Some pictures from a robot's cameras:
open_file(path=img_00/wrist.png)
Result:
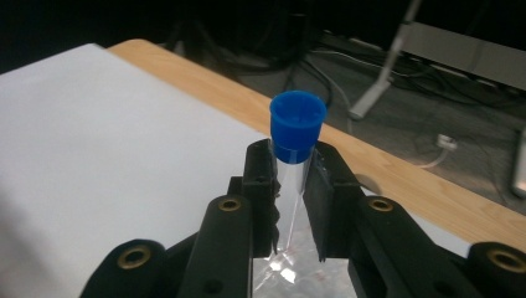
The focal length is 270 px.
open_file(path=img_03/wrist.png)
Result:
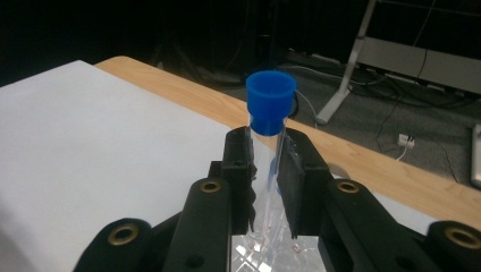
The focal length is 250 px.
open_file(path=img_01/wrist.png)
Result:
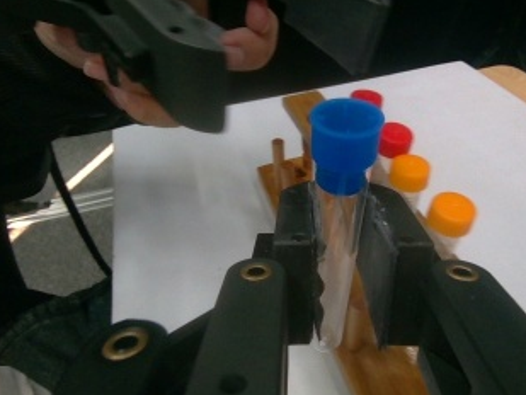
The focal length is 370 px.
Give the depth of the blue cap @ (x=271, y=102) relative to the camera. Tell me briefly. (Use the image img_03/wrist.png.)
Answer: Looking through the camera, the blue cap @ (x=271, y=102) is about 0.06m away.
